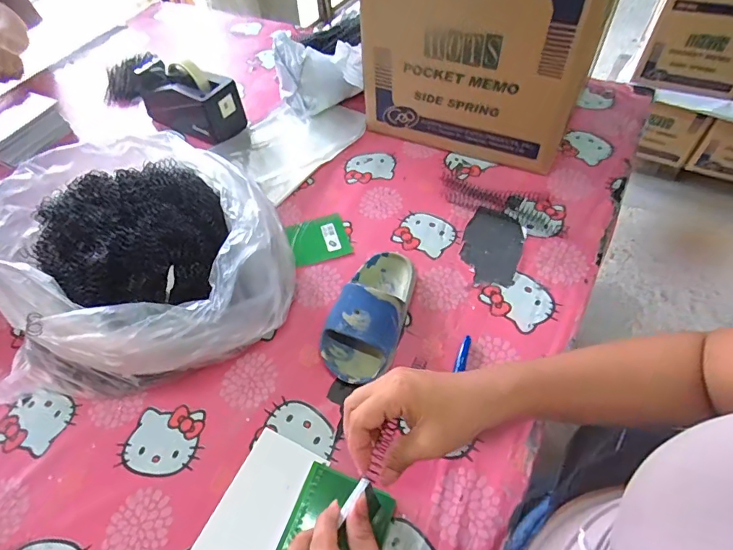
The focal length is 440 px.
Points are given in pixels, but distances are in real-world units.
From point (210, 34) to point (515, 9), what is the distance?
32.51 inches

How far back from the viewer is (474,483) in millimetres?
429

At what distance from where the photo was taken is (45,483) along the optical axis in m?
0.442

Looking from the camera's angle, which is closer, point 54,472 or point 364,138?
point 54,472

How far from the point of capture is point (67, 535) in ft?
1.363

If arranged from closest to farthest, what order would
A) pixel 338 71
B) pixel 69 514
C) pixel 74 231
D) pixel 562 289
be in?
pixel 69 514 → pixel 74 231 → pixel 562 289 → pixel 338 71

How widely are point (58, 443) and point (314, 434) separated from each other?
0.928ft

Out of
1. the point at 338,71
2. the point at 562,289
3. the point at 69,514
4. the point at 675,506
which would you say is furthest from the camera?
the point at 338,71

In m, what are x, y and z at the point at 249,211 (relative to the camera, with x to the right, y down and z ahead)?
(-0.133, -0.072, 0.497)

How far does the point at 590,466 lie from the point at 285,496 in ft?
0.916

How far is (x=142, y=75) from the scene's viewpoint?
0.776m

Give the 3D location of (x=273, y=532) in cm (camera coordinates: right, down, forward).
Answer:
(-8.7, 23.9, 40.9)

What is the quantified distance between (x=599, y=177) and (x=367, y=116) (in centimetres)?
37.3

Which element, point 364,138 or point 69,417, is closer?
point 69,417

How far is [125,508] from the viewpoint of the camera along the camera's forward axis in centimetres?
42.6

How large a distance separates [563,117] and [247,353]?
0.520 meters

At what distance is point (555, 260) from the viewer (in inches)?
22.72

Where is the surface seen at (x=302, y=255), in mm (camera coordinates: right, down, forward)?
(-90, -27, 615)

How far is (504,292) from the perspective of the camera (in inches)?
21.82

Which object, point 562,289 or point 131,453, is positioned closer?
point 131,453

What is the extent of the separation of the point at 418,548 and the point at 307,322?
0.863 ft

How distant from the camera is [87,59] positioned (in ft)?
3.298

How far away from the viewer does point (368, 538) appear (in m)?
0.317
